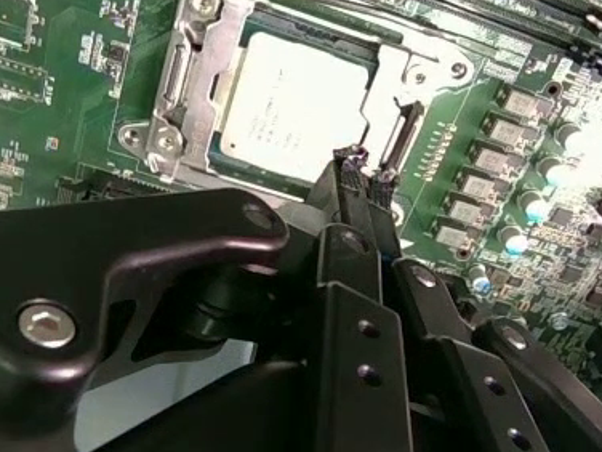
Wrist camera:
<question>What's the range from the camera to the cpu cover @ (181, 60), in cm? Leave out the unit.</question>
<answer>19.4</answer>
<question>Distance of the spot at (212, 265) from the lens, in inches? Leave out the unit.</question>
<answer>4.1</answer>
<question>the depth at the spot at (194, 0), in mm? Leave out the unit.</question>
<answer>187</answer>
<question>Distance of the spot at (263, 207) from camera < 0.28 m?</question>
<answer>yes</answer>
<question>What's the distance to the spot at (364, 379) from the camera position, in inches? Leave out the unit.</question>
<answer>3.4</answer>
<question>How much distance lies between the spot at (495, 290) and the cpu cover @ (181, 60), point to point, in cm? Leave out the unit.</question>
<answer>14.4</answer>
